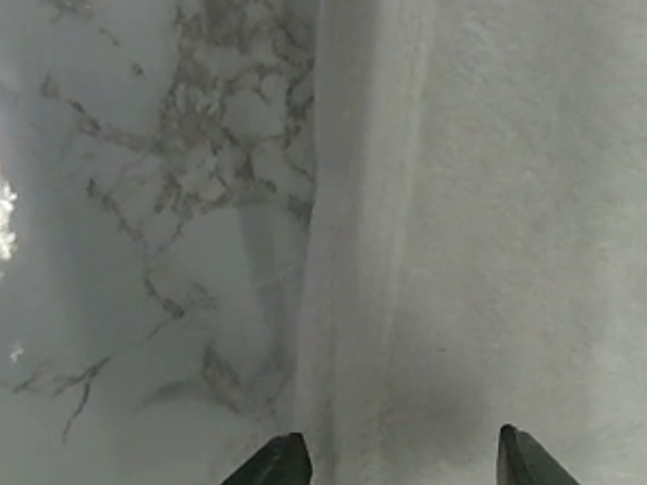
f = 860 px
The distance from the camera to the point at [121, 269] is 14.2 cm.
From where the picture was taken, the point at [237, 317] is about 14.9 cm away.
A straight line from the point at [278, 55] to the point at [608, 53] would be 5.7 cm long.
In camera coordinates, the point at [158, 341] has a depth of 14.7 cm.
